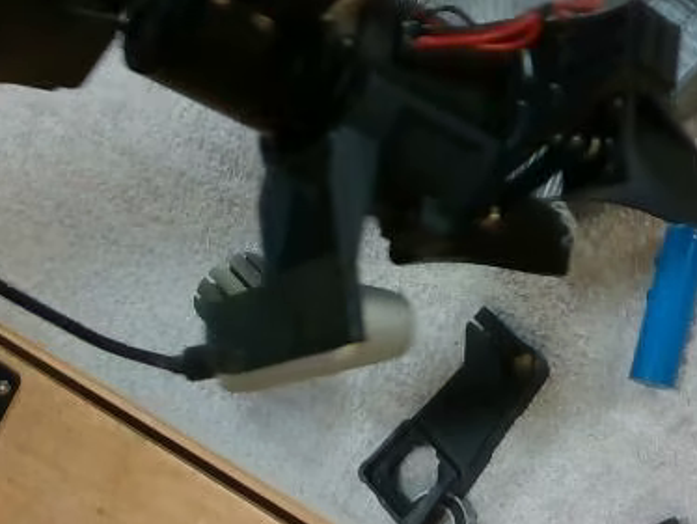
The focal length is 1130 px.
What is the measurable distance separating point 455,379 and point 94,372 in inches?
8.11

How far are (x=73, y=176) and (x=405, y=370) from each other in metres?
0.234

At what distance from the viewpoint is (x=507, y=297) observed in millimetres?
492

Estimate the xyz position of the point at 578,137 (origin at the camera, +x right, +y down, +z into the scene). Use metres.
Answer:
(0.069, -0.038, 0.340)

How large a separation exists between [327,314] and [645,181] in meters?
0.109

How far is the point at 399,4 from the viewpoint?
0.332m

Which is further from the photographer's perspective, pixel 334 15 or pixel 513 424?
pixel 513 424

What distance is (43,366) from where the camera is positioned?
0.608 metres

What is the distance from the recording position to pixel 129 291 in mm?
592

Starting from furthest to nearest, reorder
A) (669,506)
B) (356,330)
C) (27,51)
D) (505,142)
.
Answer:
(669,506) > (505,142) > (356,330) > (27,51)

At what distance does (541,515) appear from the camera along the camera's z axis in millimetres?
456

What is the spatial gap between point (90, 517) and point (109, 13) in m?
0.335

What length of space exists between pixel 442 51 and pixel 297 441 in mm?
241

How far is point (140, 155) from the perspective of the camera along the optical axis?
2.015 ft

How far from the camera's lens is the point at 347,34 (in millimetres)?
321

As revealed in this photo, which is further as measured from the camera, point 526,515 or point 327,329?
point 526,515

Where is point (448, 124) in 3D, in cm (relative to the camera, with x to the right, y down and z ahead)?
(2.9, -4.0, 33.4)

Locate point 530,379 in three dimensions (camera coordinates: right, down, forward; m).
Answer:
(0.075, 0.049, 0.466)

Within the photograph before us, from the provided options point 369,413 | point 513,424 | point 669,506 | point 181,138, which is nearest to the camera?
point 669,506

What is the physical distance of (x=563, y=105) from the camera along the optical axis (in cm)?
32.9

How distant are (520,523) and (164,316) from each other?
216 mm

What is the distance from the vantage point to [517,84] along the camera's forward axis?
0.341m
